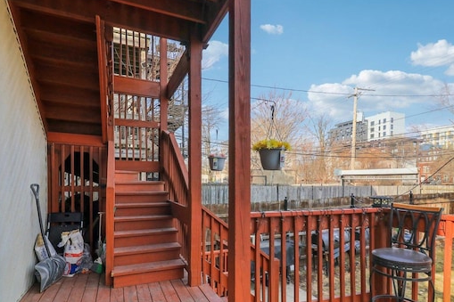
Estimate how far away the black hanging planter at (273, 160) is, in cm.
285.5
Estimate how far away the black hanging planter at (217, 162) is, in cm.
438.7
